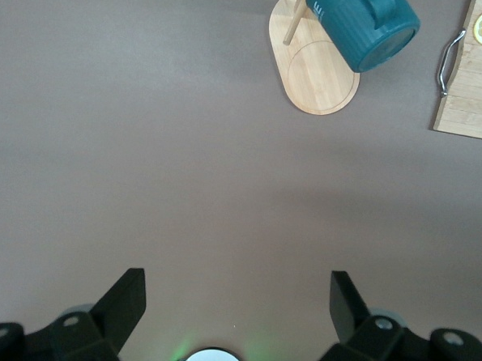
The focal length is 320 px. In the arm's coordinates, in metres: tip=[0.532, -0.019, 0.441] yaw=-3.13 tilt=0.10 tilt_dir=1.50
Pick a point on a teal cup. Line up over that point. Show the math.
Teal cup: at (366, 16)
Spot straight below the gripper: (254, 158)
Offset right in the image: about 0.115 m
Offset up in the image: about 0.177 m
Image right, in the arm's axes = (cos(yaw), sin(yaw)) = (cos(-3.13), sin(-3.13)) = (-1.000, -0.012)
Image up, in the arm's axes = (-sin(yaw), cos(yaw)) = (0.012, -1.000)
Move = offset right * image right + offset up * image up = 0.115 * (-1.000, -0.012) + 0.177 * (0.012, -1.000) = (-0.113, -0.178) m
Goal = tip + move = (0.532, -0.019) + (-0.113, -0.178) = (0.419, -0.197) m
Length of the move = sqrt((-0.113)^2 + (-0.178)^2) = 0.211 m
Lined up to begin with (within 0.02 m)? 0.211 >= 0.02, so no
